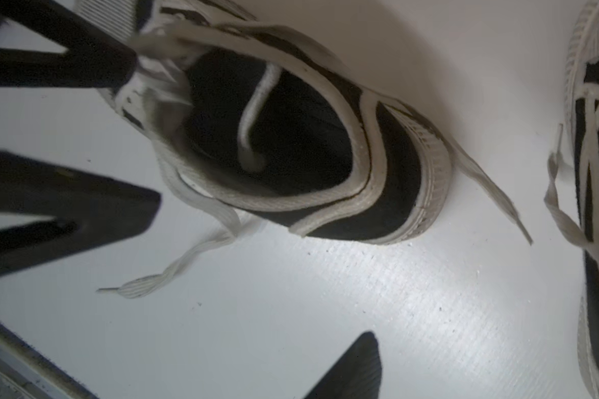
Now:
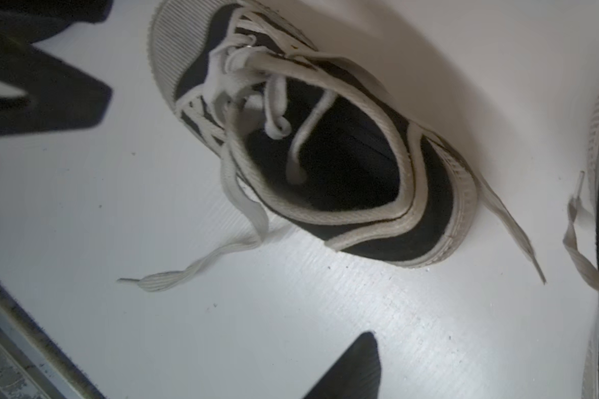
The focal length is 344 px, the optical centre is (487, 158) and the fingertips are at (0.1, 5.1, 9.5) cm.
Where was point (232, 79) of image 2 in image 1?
[159, 63]
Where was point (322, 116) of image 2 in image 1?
[268, 94]
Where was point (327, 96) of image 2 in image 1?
[270, 72]
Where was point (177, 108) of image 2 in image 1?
[117, 106]
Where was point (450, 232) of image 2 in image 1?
[422, 203]
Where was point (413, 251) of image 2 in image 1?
[383, 227]
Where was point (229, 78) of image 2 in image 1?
[156, 62]
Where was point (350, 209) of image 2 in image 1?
[309, 191]
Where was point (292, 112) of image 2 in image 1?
[235, 94]
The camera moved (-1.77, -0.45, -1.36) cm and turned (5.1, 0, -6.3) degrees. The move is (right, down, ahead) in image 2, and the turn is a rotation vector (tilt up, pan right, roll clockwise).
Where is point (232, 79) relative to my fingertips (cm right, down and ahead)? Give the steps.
Match in image 1: (159, 63)
Lens distortion: small
Without the rotation = (159, 63) rotated by (-5.1, 0, 6.3) degrees = (178, 61)
Parallax in x = 178 − 232 = -54 px
Pixels from centre = 178 − 487 = -309 px
Depth = (focal length × move right − pixels from centre × move ahead) / parallax = (344 × (-1.77) − (-309) × (-1.36)) / (-54) = (-608.88 − 420.24) / (-54) = -1029.12 / (-54) = 19.1 cm
Right of the camera ≈ -14.3 cm
Down from the camera ≈ -4.1 cm
Offset = (right, down, depth) − fingertips = (-14.3, -4.1, 19.1) − (0.1, 5.1, 9.5) = (-14.4, -9.2, 9.6) cm
Would closing now pinch that exact spot? no
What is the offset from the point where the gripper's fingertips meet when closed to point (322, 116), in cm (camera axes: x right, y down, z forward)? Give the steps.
Match in image 1: (268, 94)
Lens distortion: small
Without the rotation = (268, 94) rotated by (-5.1, 0, 6.3) degrees = (278, 102)
Parallax in x = 278 − 322 = -44 px
Pixels from centre = 278 − 487 = -209 px
Depth = (focal length × move right − pixels from centre × move ahead) / parallax = (344 × (-1.77) − (-209) × (-1.36)) / (-44) = (-608.88 − 284.24) / (-44) = -893.12 / (-44) = 20.3 cm
Right of the camera ≈ -9.8 cm
Down from the camera ≈ -2.3 cm
Offset = (right, down, depth) − fingertips = (-9.8, -2.3, 20.3) − (0.1, 5.1, 9.5) = (-9.9, -7.4, 10.8) cm
Would closing now pinch that exact spot? no
